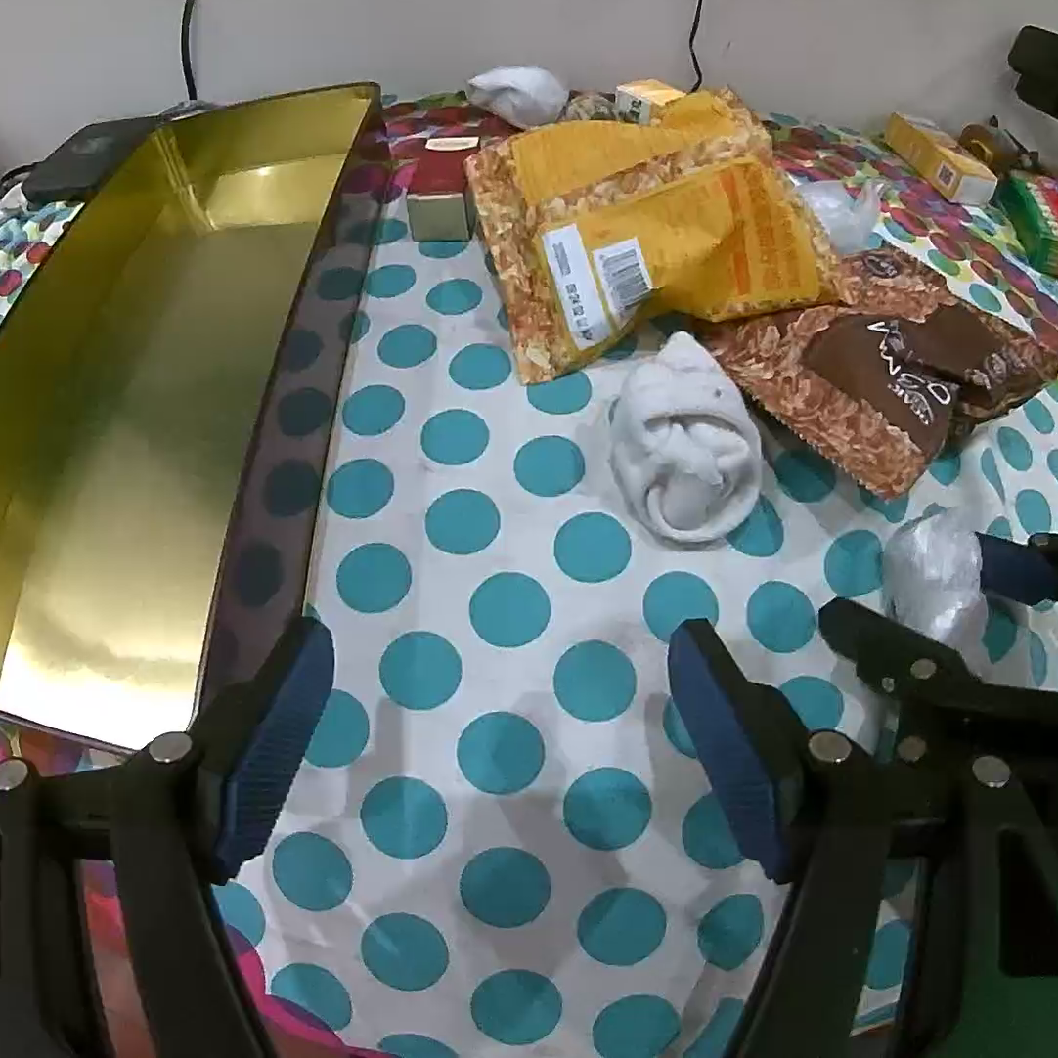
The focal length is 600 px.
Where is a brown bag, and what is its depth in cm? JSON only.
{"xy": [891, 374], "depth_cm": 17.8}
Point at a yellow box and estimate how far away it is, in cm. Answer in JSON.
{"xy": [941, 155], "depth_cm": 30.4}
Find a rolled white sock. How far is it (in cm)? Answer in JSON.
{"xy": [681, 451], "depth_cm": 17.3}
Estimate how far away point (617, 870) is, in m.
0.136
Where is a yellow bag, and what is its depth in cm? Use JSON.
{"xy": [654, 218], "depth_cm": 20.8}
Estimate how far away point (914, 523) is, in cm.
16.0
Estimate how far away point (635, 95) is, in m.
0.276
